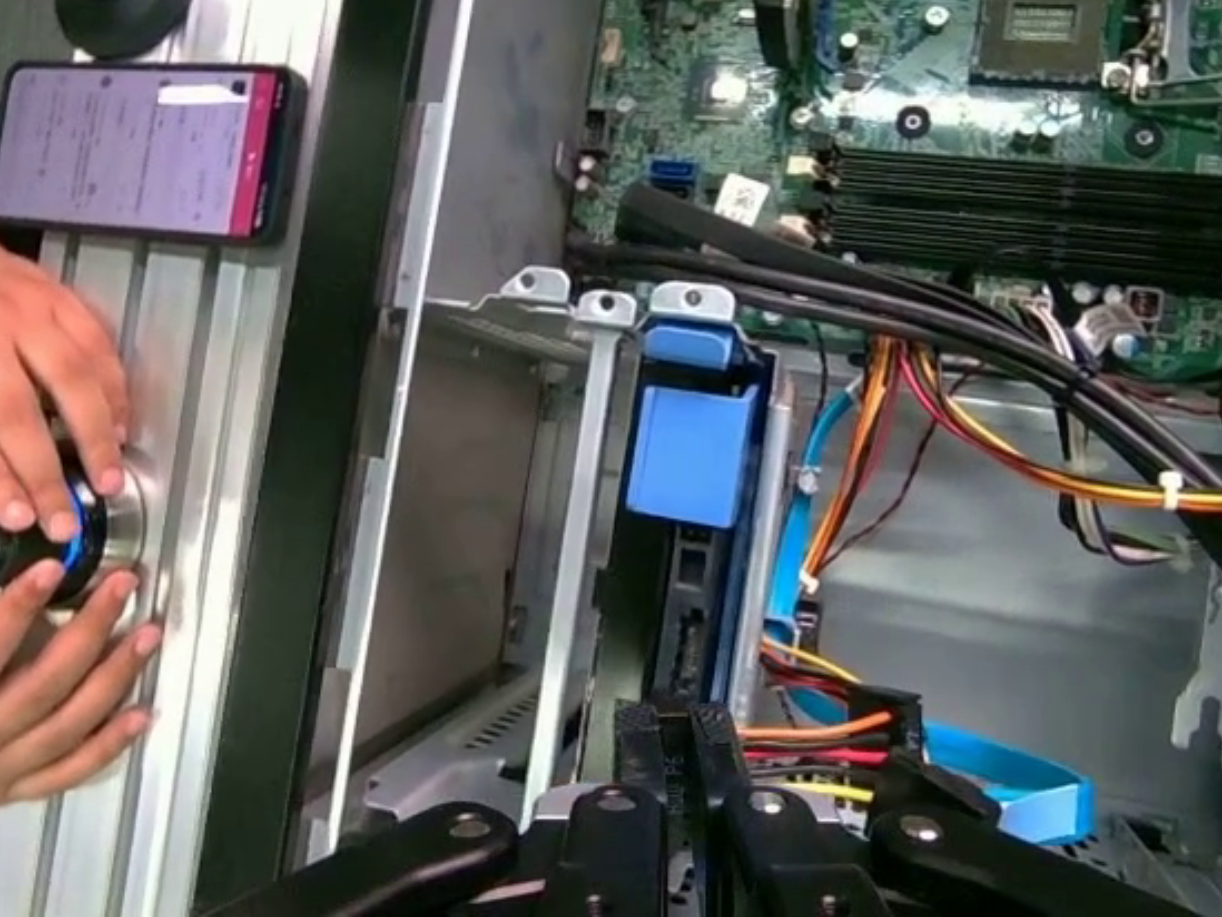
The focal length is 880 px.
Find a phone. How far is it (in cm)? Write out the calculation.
Pixel: (141, 150)
Edge pixels: (143, 235), (149, 63)
Size in pixels = √((149 - 143)² + (235 - 63)²) = 172 px
Physical size ≈ 7.9 cm
Distance = focal length · physical size / size in pixels = 880 · 7.9 / 172 = 40.4 cm
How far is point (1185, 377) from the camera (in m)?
0.284
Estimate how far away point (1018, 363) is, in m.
0.242
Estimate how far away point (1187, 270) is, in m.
0.283
